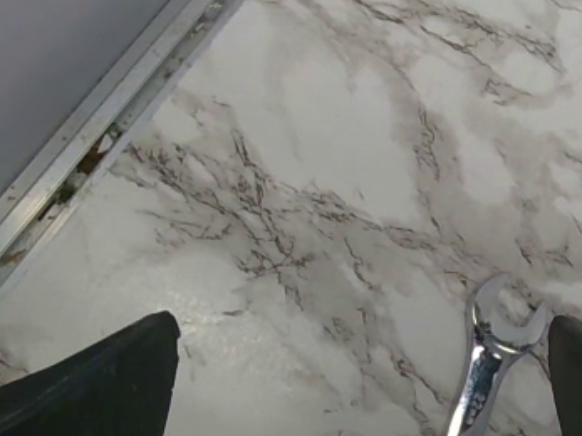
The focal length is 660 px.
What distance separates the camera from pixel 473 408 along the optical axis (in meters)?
0.324

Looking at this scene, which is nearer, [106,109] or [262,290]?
[262,290]

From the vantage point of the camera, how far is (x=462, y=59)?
37.8 cm

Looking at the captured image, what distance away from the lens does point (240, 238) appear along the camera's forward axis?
0.337 metres

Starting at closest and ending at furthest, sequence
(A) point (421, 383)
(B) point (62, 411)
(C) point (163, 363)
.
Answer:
1. (B) point (62, 411)
2. (C) point (163, 363)
3. (A) point (421, 383)

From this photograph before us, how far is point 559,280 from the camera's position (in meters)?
0.348

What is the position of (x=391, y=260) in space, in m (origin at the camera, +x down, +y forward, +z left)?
(0.023, 0.341, -0.053)

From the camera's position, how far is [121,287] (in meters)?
0.325

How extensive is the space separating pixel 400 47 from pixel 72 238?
0.202 metres

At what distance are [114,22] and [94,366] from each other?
0.289 metres

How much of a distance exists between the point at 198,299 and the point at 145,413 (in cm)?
19.5

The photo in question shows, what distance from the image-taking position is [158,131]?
13.74 inches

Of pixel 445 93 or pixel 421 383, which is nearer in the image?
pixel 421 383

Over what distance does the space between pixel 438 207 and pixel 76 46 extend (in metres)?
0.203

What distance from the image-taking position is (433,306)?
337mm

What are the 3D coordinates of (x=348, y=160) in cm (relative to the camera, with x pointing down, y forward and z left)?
(-3.1, 35.4, -3.1)

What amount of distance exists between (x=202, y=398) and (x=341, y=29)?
212 mm

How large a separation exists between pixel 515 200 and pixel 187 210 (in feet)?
0.584

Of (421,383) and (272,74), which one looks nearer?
(421,383)

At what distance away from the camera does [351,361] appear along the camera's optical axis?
1.067 feet

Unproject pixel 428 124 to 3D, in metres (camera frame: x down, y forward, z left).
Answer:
(-0.052, 0.364, -0.077)

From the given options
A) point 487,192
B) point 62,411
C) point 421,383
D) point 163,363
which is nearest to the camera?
point 62,411

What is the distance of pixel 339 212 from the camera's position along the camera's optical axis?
0.346 metres
